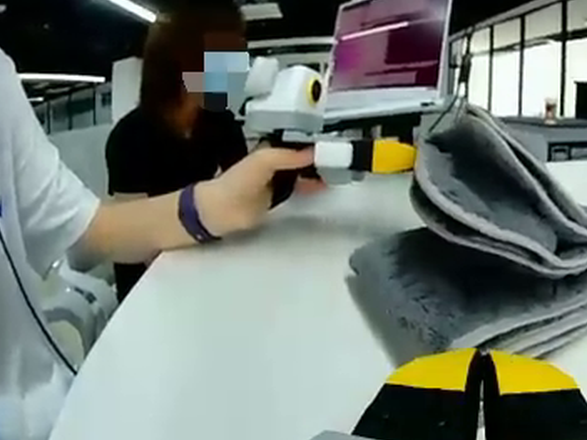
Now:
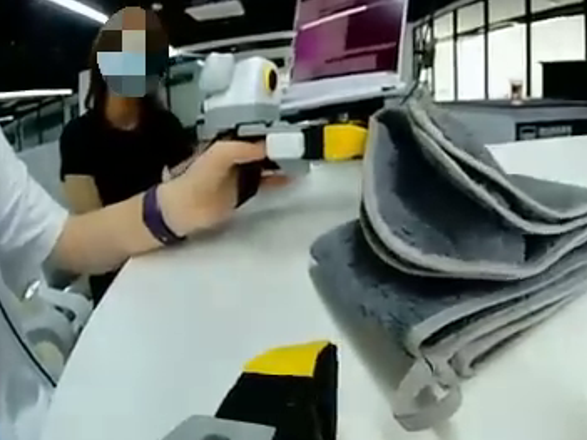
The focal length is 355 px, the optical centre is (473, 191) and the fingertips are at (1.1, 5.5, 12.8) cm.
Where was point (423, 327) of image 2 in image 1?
[462, 342]
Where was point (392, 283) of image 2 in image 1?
[433, 298]
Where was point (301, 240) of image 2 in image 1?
[335, 249]
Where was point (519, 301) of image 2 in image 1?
[550, 322]
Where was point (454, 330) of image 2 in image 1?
[488, 347]
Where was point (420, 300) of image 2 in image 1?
[460, 315]
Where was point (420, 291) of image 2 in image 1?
[460, 307]
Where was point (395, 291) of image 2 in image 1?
[435, 306]
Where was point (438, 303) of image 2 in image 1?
[477, 319]
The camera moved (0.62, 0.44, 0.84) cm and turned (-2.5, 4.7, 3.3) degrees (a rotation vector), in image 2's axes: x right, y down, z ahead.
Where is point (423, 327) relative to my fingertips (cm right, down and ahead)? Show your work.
Match in image 1: (462, 342)
Lens distortion: too large to triangulate
Depth ≈ 14.1 cm
Right of the camera ≈ -2.1 cm
Down from the camera ≈ 5.7 cm
From the fingertips = (right, down, depth) - fingertips = (-2.1, 5.7, 14.1) - (1.1, 5.5, 12.8) = (-3.2, 0.2, 1.3) cm
Would the fingertips close on that exact spot? maybe
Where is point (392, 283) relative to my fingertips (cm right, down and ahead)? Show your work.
Match in image 1: (433, 298)
Lens distortion: too large to triangulate
Depth ≈ 17.4 cm
Right of the camera ≈ -4.2 cm
Down from the camera ≈ 4.7 cm
From the fingertips = (right, down, depth) - fingertips = (-4.2, 4.7, 17.4) - (1.1, 5.5, 12.8) = (-5.3, -0.8, 4.6) cm
Would the fingertips close on that exact spot? no
